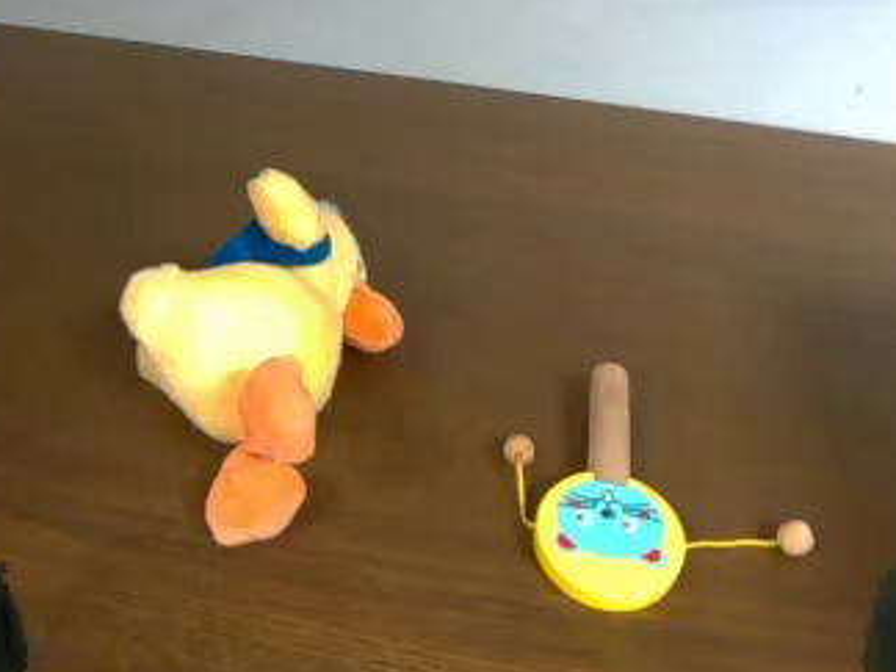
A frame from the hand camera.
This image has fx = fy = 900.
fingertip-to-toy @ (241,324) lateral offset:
left: 2.8 inches
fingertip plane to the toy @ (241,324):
7.8 inches
